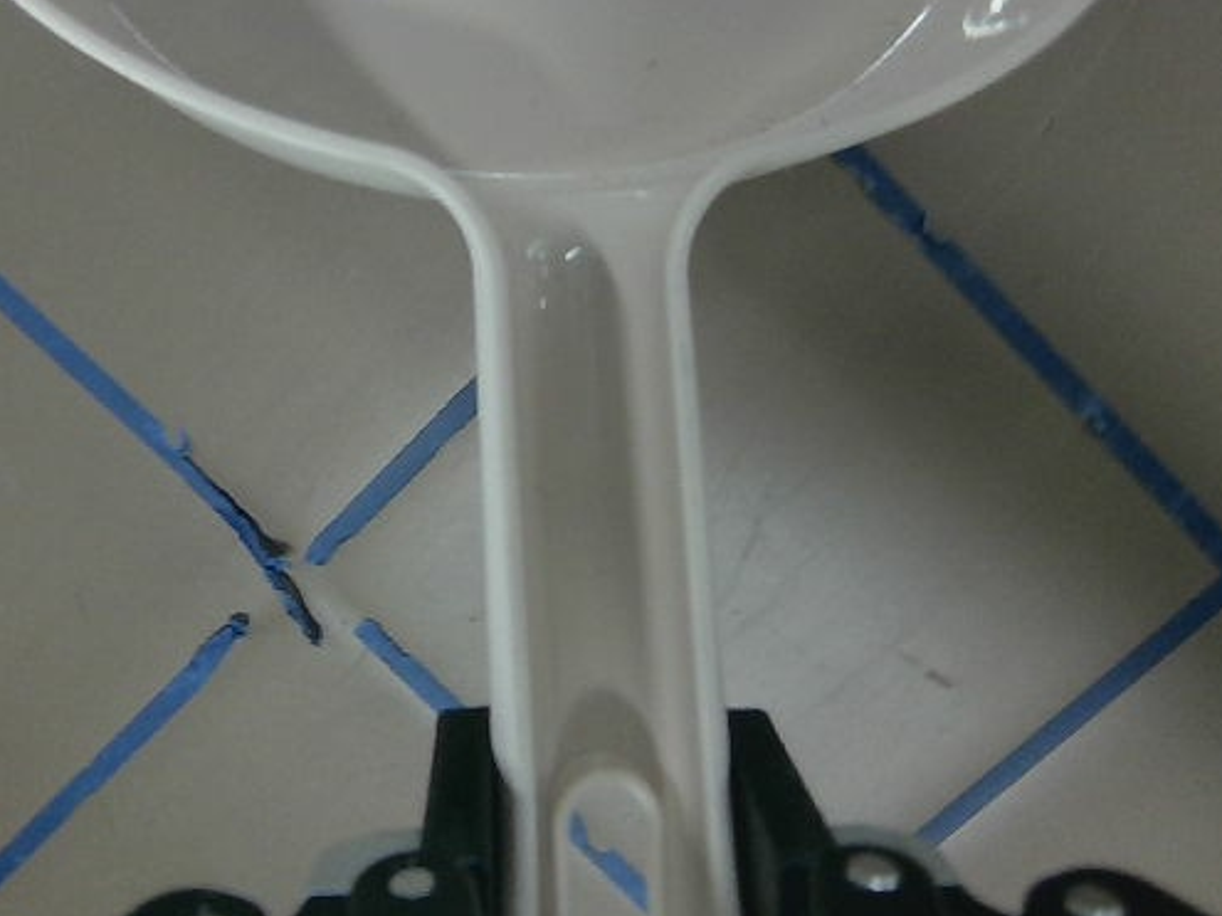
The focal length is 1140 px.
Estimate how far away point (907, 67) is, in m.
0.205
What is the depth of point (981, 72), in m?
0.185
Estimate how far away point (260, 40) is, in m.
0.233
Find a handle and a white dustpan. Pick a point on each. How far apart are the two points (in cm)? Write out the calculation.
Handle: at (611, 744), depth: about 14.5 cm
White dustpan: at (554, 3), depth: about 24.1 cm
Difference across the image: about 12.5 cm
Depth difference = 24.1 - 14.5 = 9.6 cm
Total distance = sqrt(difference across the image^2 + depth difference^2) = sqrt(12.5^2 + 9.6^2) = 15.8 cm
